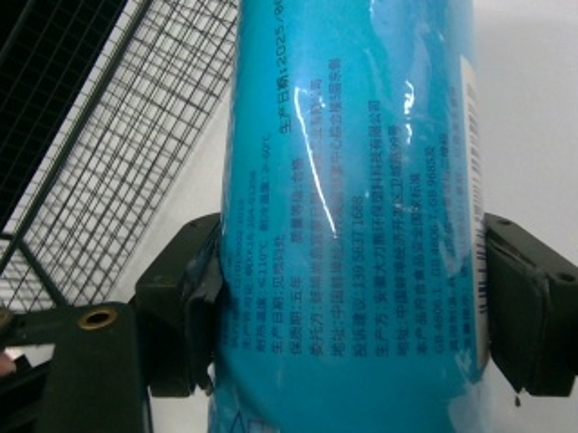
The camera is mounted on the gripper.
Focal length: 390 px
point (539, 82) range from camera (cm): 17.3
nearer item, point (526, 255) vs point (510, 78): point (526, 255)
point (71, 221) distance from viewpoint (cm): 32.5
point (539, 82) to point (512, 119) straight line (cm): 2.1
Distance (point (380, 38), point (510, 78)) (cm): 14.4
point (380, 38) vs point (512, 119) nearer camera: point (380, 38)
distance camera to point (286, 332) (cm): 6.8
